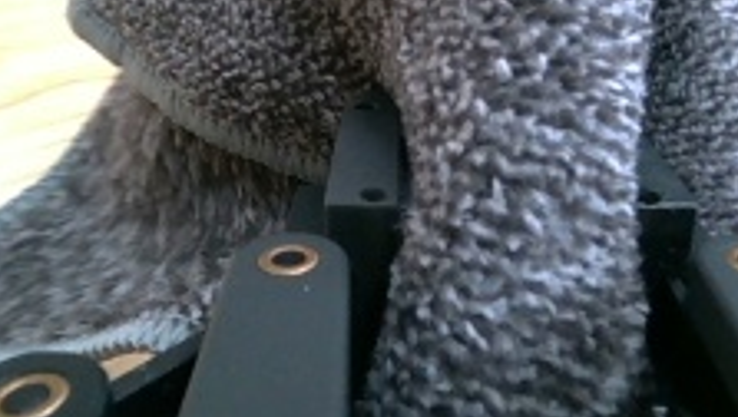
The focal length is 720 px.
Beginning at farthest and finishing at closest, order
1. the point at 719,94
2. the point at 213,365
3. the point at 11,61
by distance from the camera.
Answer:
the point at 11,61 → the point at 719,94 → the point at 213,365

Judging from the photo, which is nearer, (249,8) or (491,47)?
(491,47)

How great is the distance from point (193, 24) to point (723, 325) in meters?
0.091

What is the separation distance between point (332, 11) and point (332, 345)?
52mm

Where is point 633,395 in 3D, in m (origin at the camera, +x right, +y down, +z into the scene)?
(0.027, 0.019, 0.074)

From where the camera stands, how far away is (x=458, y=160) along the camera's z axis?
0.255ft

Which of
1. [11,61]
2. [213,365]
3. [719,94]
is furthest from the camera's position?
[11,61]

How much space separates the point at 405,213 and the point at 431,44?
0.020 m

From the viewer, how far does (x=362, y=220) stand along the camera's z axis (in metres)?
0.081

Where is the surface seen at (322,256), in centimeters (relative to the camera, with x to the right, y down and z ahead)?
(-0.5, 0.5, 7.6)

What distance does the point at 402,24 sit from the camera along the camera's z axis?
0.088 m

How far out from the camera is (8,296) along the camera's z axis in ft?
0.459

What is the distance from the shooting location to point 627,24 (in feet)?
0.248

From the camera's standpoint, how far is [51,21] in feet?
0.872

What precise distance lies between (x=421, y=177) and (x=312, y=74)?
0.103ft

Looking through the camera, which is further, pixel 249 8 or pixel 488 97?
pixel 249 8

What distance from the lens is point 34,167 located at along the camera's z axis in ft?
0.733

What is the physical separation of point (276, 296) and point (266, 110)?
0.047 m

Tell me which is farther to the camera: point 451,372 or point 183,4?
point 183,4

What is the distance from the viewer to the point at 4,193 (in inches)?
8.29

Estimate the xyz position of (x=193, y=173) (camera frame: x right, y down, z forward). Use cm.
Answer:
(-3.1, -0.6, 13.1)

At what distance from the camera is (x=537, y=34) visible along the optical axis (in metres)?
0.075

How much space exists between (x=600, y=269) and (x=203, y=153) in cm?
7.9
